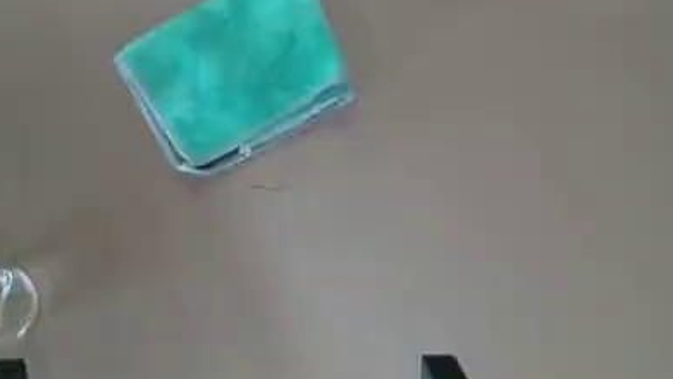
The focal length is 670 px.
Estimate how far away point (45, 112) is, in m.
0.497
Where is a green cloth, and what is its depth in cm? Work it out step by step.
Location: (248, 64)
Edges: (149, 122), (326, 22)
Span in pixels = √((326 - 149)² + (122 - 22)²) = 203 px
Physical span ≈ 14.8 cm
Distance = focal length × physical span / span in pixels = 670 × 14.8 / 203 = 48.8 cm
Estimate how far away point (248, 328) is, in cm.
46.0
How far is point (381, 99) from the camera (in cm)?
49.6
